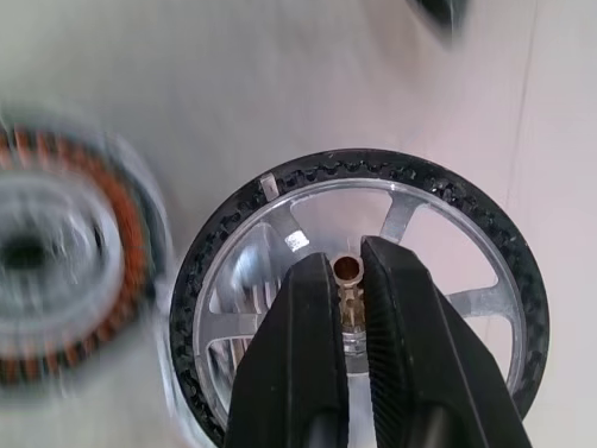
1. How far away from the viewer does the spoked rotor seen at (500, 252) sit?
10.3 centimetres
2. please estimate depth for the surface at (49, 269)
15.9 centimetres
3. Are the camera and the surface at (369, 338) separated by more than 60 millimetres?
yes
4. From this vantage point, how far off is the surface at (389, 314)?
7.0 centimetres
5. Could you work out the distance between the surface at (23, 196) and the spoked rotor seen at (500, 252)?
14.8 centimetres
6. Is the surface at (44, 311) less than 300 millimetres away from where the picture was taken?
yes
